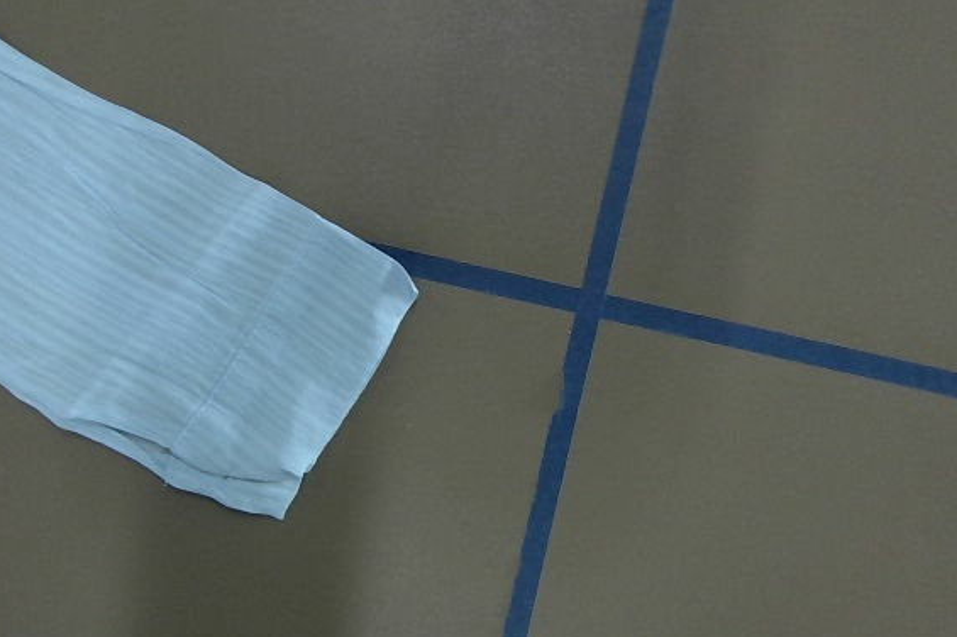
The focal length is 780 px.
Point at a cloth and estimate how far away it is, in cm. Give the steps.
Position in the image: (160, 302)
Edge pixels: (12, 390), (164, 128)
Apparent size = √((164 - 12)² + (390 - 128)²) = 303 px
Real size ≈ 12.1 cm
Distance = focal length · real size / apparent size = 780 · 12.1 / 303 = 31.1 cm
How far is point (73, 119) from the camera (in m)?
0.311
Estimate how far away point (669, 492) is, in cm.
31.7
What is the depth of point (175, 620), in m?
0.316
